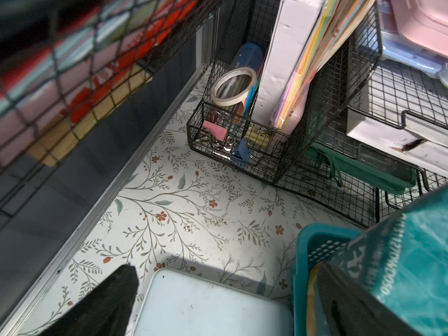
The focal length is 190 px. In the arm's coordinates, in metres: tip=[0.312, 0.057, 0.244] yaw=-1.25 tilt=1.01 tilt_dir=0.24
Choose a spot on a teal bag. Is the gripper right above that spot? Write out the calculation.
Teal bag: pixel (440, 245)
Where the gripper would land: (206, 282)
Error right in the picture: about 0.122 m
Error up in the picture: about 0.013 m
Picture right, in the arm's axes = (cos(yaw), sin(yaw)) = (cos(-1.25), sin(-1.25)) = (0.315, -0.949)
Picture up, in the arm's axes = (-sin(yaw), cos(yaw)) = (0.949, 0.315)
Move = error right * picture right + error up * picture up = 0.122 * (0.315, -0.949) + 0.013 * (0.949, 0.315) = (0.051, -0.112) m
Target = tip + move = (0.312, 0.057) + (0.051, -0.112) = (0.363, -0.055) m
Distance to move = sqrt(0.051^2 + (-0.112)^2) = 0.123 m
Lined up (within 0.02 m)? 0.123 >= 0.02, so no
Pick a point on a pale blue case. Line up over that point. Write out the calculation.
Pale blue case: pixel (212, 304)
Where the gripper would land: (206, 282)
Error right in the picture: about 0.010 m
Error up in the picture: about -0.026 m
Picture right, in the arm's axes = (cos(yaw), sin(yaw)) = (cos(-1.25), sin(-1.25)) = (0.315, -0.949)
Picture up, in the arm's axes = (-sin(yaw), cos(yaw)) = (0.949, 0.315)
Move = error right * picture right + error up * picture up = 0.010 * (0.315, -0.949) + (-0.026) * (0.949, 0.315) = (-0.022, -0.018) m
Target = tip + move = (0.312, 0.057) + (-0.022, -0.018) = (0.290, 0.039) m
Distance to move = sqrt((-0.022)^2 + (-0.018)^2) = 0.028 m
Lined up before moving (within 0.02 m)? 0.028 >= 0.02, so no
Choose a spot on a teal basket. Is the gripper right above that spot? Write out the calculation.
Teal basket: pixel (305, 240)
Where the gripper would land: (206, 282)
Error right in the picture: about 0.118 m
Error up in the picture: about 0.041 m
Picture right, in the arm's axes = (cos(yaw), sin(yaw)) = (cos(-1.25), sin(-1.25)) = (0.315, -0.949)
Picture up, in the arm's axes = (-sin(yaw), cos(yaw)) = (0.949, 0.315)
Move = error right * picture right + error up * picture up = 0.118 * (0.315, -0.949) + 0.041 * (0.949, 0.315) = (0.076, -0.099) m
Target = tip + move = (0.312, 0.057) + (0.076, -0.099) = (0.388, -0.042) m
Distance to move = sqrt(0.076^2 + (-0.099)^2) = 0.125 m
Lined up (within 0.02 m)? 0.125 >= 0.02, so no
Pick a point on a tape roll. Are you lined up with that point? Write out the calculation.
Tape roll: pixel (235, 87)
Where the gripper would land: (206, 282)
Error right in the picture: about 0.039 m
Error up in the picture: about 0.311 m
Picture right, in the arm's axes = (cos(yaw), sin(yaw)) = (cos(-1.25), sin(-1.25)) = (0.315, -0.949)
Picture up, in the arm's axes = (-sin(yaw), cos(yaw)) = (0.949, 0.315)
Move = error right * picture right + error up * picture up = 0.039 * (0.315, -0.949) + 0.311 * (0.949, 0.315) = (0.307, 0.061) m
Target = tip + move = (0.312, 0.057) + (0.307, 0.061) = (0.619, 0.118) m
Distance to move = sqrt(0.307^2 + 0.061^2) = 0.313 m
Lined up (within 0.02 m)? 0.313 >= 0.02, so no
